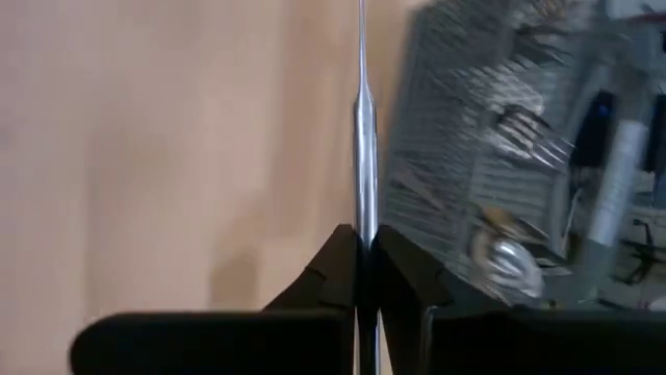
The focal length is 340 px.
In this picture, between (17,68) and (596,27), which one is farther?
(596,27)

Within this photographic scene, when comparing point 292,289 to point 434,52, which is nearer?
point 292,289

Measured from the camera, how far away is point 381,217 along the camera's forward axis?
378 mm

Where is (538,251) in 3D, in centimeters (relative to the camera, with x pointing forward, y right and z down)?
(29.7, 18.4, 5.8)

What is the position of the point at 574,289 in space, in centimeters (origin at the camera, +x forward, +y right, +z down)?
(28.8, 21.0, 8.8)

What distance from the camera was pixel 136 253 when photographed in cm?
26.9

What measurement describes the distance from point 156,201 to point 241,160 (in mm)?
77

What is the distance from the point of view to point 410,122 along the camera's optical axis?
0.362 m

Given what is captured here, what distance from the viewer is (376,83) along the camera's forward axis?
37.2 cm

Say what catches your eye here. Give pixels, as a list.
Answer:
- slim handle (362, 156)

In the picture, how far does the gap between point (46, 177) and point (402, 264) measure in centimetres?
26.5

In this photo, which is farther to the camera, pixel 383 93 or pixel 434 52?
pixel 383 93

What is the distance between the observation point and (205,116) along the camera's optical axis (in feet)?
0.924

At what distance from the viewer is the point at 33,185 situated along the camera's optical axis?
0.749ft

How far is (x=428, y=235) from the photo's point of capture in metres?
0.320

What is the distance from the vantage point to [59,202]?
0.237m

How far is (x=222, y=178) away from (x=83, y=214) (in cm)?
10.4

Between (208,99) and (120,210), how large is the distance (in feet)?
0.367
